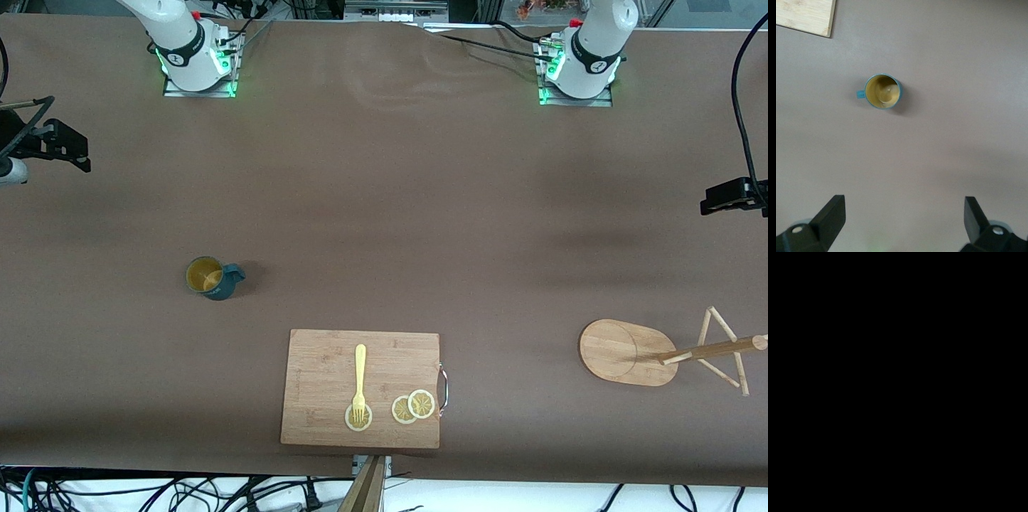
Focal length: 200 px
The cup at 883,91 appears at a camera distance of 0.567 m.
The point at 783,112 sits 0.608 m from the camera.
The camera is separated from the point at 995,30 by 0.506 m.
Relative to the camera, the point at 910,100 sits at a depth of 0.564 m.
